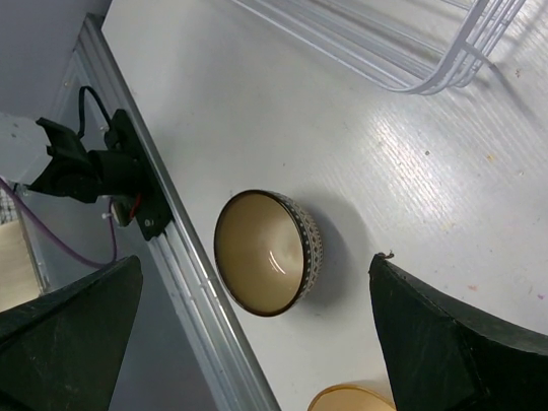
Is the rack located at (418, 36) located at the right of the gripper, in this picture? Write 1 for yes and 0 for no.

1

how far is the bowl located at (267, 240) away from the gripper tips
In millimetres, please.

roughly 254 mm

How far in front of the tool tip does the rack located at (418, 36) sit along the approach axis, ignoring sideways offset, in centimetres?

Looks like 21.6 cm.

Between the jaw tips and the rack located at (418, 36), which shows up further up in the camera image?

The rack located at (418, 36) is further up in the camera image.

